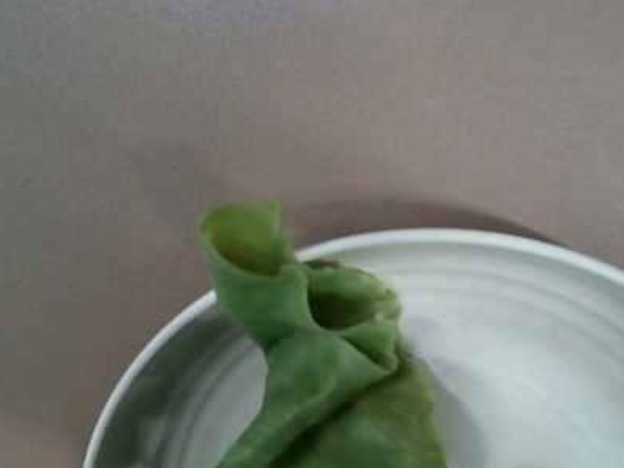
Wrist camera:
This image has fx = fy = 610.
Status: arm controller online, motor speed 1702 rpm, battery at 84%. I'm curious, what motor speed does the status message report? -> The reported motor speed is 1702 rpm.
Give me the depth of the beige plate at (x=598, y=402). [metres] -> Roughly 0.153 m
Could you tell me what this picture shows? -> A crumpled green leaf, which looks like lettuce, is resting in a pale round dish and poking out over its rim.
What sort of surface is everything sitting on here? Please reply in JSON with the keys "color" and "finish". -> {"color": "brownish grey", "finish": "plain and smooth-looking"}
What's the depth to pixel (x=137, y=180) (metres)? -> Roughly 0.174 m
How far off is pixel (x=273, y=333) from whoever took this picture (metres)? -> Roughly 0.147 m
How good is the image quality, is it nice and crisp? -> Not really, it's rather soft and grainy with dull lighting.
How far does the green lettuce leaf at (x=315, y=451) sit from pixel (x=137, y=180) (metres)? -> Roughly 0.089 m
